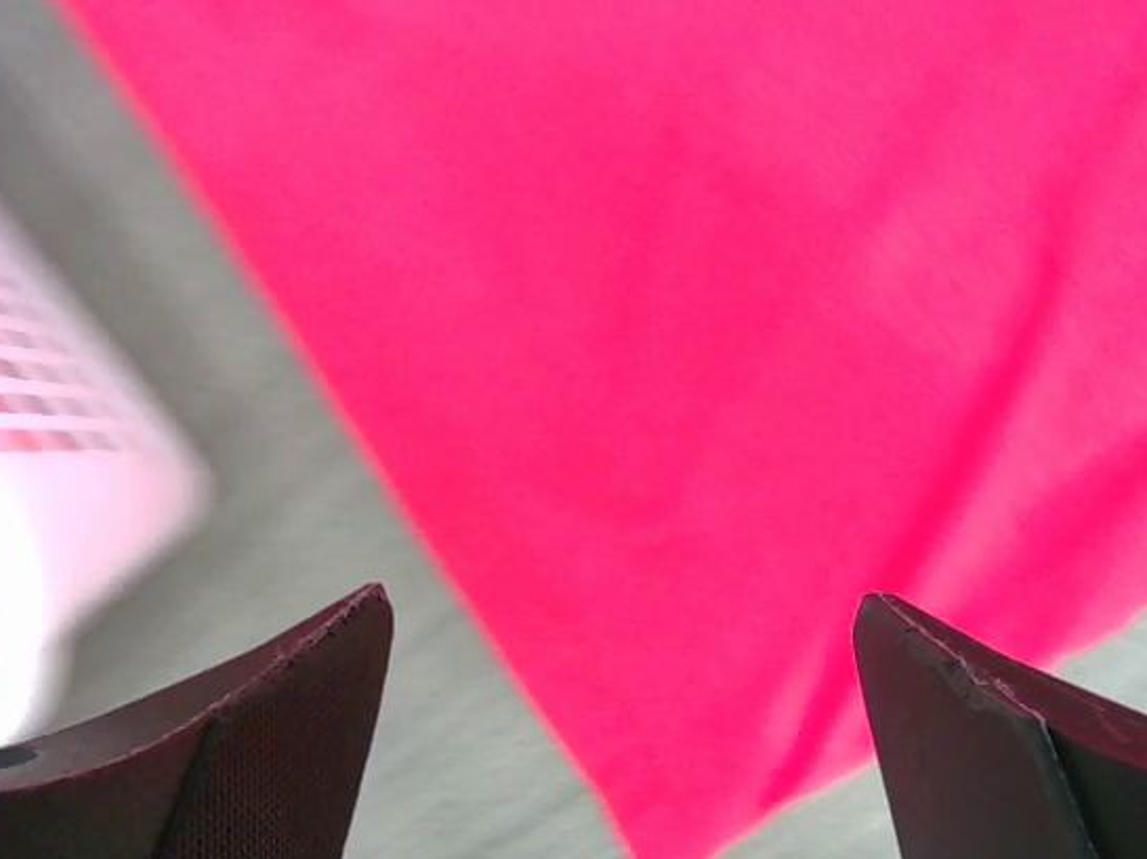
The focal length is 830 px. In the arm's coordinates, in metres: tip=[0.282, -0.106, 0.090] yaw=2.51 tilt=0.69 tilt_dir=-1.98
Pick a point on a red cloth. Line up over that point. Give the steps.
Red cloth: at (723, 316)
Spot straight below the gripper: (683, 513)
Offset right in the picture ≈ 0.010 m
Offset up in the picture ≈ 0.053 m
Picture right, in the arm's axes = (cos(yaw), sin(yaw)) = (cos(2.51), sin(2.51)) = (-0.807, 0.590)
Picture up, in the arm's axes = (-sin(yaw), cos(yaw)) = (-0.590, -0.807)
Move = offset right · picture right + offset up · picture up = 0.010 · (-0.807, 0.590) + 0.053 · (-0.590, -0.807) = (-0.039, -0.037) m
Target = tip + move = (0.282, -0.106) + (-0.039, -0.037) = (0.243, -0.143) m
Distance to move = √((-0.039)² + (-0.037)²) = 0.054 m
Already lined up (within 0.02 m)? 0.054 ≥ 0.02, so no
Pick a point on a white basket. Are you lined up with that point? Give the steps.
White basket: at (89, 479)
Spot straight below the gripper: (683, 513)
Offset right in the picture ≈ -0.139 m
Offset up in the picture ≈ 0.014 m
Picture right, in the arm's axes = (cos(yaw), sin(yaw)) = (cos(2.51), sin(2.51)) = (-0.807, 0.590)
Picture up, in the arm's axes = (-sin(yaw), cos(yaw)) = (-0.590, -0.807)
Move = offset right · picture right + offset up · picture up = -0.139 · (-0.807, 0.590) + 0.014 · (-0.590, -0.807) = (0.104, -0.093) m
Target = tip + move = (0.282, -0.106) + (0.104, -0.093) = (0.386, -0.199) m
Distance to move = √(0.104² + (-0.093)²) = 0.140 m
Lined up (within 0.02 m)? 0.140 ≥ 0.02, so no
